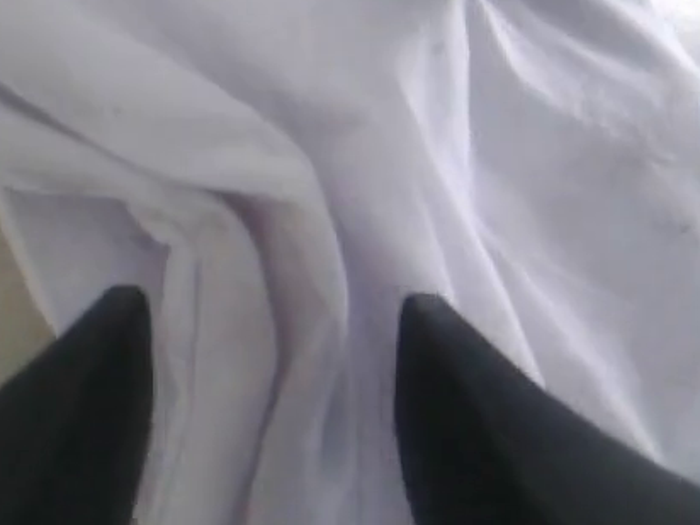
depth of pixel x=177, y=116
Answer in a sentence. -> From where the picture was taken, pixel x=177, y=116 is about 0.149 m away.
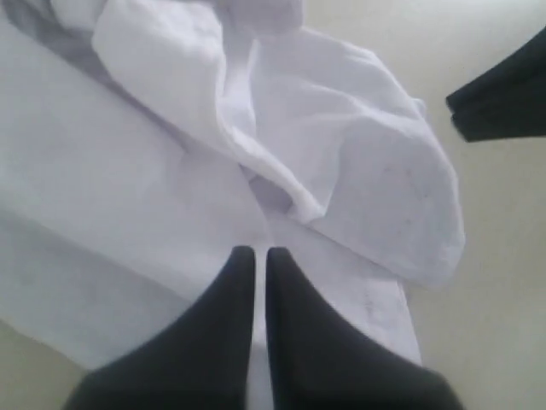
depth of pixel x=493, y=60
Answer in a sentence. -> From where the picture was taken, pixel x=493, y=60 is about 0.332 m away.
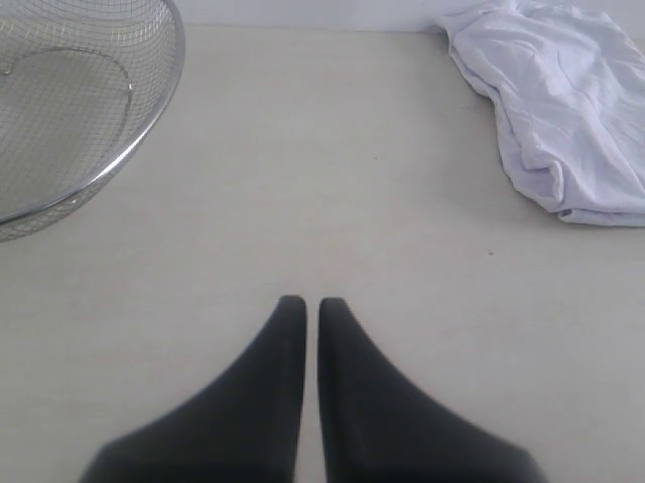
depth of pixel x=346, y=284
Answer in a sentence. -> From where the picture was taken, pixel x=346, y=284 is about 0.349 m away.
